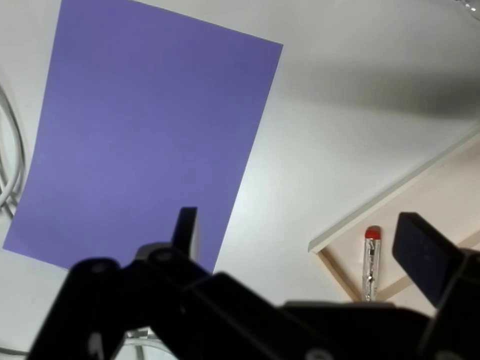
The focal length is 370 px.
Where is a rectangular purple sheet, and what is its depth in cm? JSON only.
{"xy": [160, 76], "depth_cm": 41.2}
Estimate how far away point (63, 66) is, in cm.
43.1
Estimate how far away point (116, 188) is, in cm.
44.7
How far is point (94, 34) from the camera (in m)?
0.42
